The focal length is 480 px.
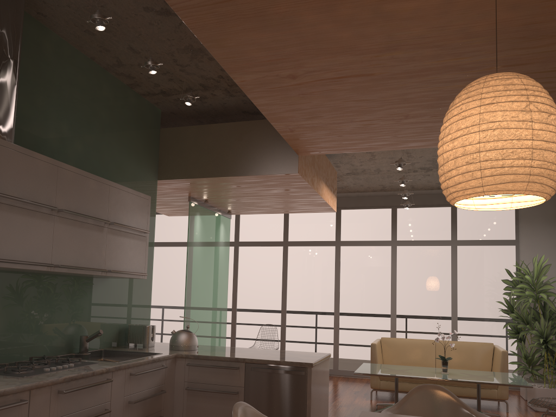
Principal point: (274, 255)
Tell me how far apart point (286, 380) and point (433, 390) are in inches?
45.7

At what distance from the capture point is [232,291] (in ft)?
31.2

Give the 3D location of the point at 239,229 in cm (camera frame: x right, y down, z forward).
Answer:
(-71, -51, 959)

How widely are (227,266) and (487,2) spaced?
17.4 feet

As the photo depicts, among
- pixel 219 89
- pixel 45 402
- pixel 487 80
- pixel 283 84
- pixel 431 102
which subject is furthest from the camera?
pixel 219 89

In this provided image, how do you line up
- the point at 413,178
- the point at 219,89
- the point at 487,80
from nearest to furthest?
1. the point at 487,80
2. the point at 219,89
3. the point at 413,178

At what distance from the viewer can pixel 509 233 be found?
8.12 meters

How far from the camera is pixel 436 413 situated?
308 centimetres

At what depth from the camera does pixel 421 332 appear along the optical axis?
27.5 feet

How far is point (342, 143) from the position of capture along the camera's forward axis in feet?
14.0

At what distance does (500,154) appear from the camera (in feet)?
5.04

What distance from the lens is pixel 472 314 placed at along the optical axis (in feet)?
26.8

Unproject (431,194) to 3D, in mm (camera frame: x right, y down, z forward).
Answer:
(2804, -1089, 8565)

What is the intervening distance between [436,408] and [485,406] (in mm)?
4045

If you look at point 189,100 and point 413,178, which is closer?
point 189,100

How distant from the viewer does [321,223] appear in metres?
9.11

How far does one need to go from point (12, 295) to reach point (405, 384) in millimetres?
5127

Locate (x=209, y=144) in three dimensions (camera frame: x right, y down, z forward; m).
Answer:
(-0.68, -1.16, 5.01)

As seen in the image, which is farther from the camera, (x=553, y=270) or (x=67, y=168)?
(x=553, y=270)

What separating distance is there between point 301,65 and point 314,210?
3.82 m

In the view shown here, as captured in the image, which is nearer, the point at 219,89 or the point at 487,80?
the point at 487,80

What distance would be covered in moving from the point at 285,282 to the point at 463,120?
7.65 meters

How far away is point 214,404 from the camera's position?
13.0 ft
